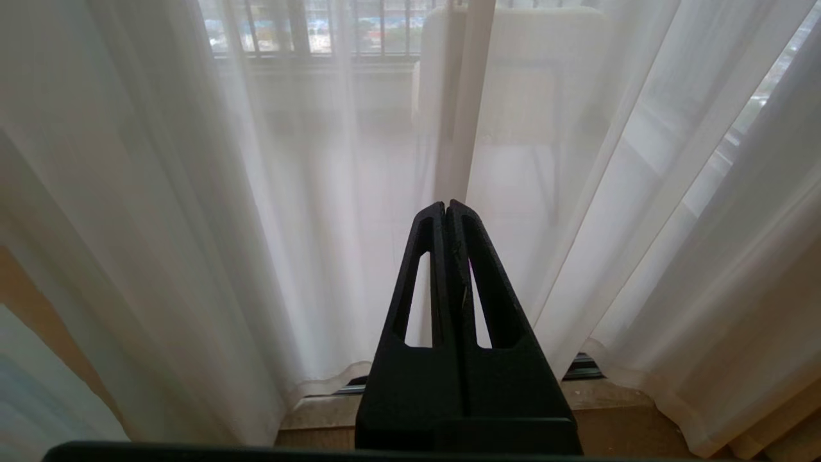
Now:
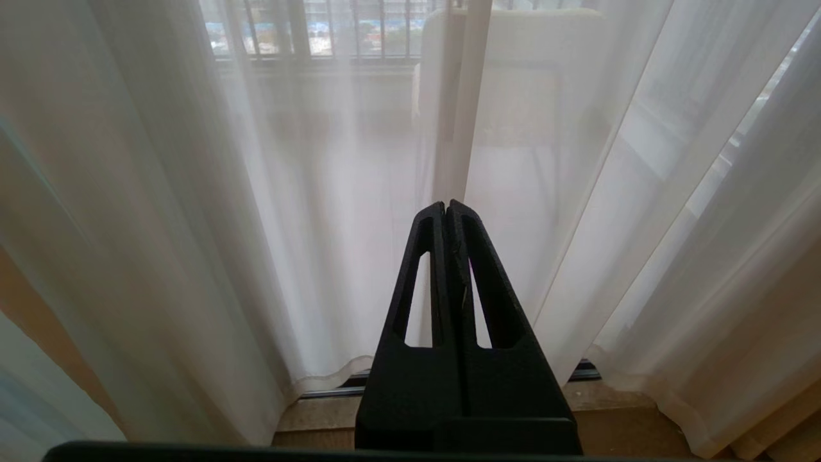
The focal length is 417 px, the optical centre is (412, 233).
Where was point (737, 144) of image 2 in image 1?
[737, 142]
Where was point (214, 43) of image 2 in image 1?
[213, 41]
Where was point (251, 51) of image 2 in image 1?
[250, 49]
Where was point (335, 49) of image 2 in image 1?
[334, 46]
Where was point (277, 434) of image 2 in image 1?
[278, 434]
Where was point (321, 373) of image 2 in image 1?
[321, 377]
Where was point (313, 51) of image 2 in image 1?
[312, 49]
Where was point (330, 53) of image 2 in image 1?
[329, 51]
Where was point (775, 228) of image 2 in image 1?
[774, 227]
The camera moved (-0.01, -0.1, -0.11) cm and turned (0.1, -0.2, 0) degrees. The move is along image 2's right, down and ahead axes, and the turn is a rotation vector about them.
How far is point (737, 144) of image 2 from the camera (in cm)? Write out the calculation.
In image 1: (737, 142)
Lens distortion: small
With the camera's turn undone = (737, 142) rotated by (-0.1, 0.2, 0) degrees = (739, 143)
Parallax in x = 739 - 737 = 2 px, too small to triangulate
Depth by eye: about 58.1 cm
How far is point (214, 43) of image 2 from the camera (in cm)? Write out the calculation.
In image 1: (213, 41)
Lens distortion: small
With the camera's turn undone = (213, 41) rotated by (-0.1, 0.2, 0) degrees = (215, 42)
Parallax in x = 215 - 214 = 1 px, too small to triangulate
Depth by eye: about 41.6 cm
